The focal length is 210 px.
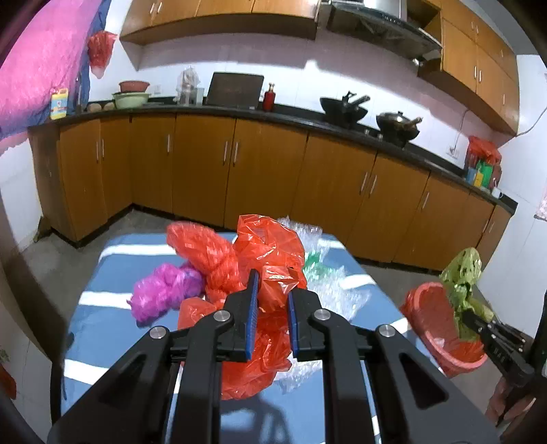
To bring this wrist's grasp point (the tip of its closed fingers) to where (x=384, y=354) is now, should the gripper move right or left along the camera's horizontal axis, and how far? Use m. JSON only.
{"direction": "right", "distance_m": 0.037}

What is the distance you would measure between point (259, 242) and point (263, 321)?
52mm

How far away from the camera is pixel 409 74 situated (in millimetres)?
1125

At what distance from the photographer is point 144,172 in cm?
120.0

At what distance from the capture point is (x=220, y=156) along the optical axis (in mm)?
1099

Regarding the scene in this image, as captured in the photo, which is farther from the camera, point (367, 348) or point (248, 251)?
point (248, 251)

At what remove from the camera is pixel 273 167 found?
1.09 meters

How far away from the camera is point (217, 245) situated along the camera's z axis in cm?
27.7

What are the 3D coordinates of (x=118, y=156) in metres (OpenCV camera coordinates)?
(-0.999, -0.425, 1.046)

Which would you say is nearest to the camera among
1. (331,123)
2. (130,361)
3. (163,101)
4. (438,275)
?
(130,361)

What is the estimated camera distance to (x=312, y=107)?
140.1 centimetres

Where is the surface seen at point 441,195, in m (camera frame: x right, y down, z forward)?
(1.050, -0.167, 1.001)

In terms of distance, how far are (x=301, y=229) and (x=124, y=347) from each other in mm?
409

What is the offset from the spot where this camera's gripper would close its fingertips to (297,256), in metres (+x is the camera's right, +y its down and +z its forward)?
(0.017, -0.010, 0.018)

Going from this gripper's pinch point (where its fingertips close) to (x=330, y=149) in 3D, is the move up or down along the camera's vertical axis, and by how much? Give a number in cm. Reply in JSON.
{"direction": "up", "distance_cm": 40.6}

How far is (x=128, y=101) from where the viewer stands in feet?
3.95

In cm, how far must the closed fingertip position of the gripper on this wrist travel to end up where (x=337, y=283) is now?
17.0

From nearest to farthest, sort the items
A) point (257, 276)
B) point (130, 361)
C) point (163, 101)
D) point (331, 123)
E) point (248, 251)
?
point (130, 361), point (257, 276), point (248, 251), point (331, 123), point (163, 101)

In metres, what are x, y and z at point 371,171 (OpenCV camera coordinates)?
(0.531, -0.271, 1.027)

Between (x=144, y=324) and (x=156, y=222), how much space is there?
127.8 centimetres

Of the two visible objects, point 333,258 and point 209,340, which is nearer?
point 209,340

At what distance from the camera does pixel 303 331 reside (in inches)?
2.76

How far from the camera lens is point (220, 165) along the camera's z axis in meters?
1.12

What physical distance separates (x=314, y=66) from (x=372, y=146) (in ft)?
2.82

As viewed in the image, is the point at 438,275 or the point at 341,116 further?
the point at 438,275

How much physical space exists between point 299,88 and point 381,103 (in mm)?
652

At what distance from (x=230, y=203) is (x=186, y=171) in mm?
336
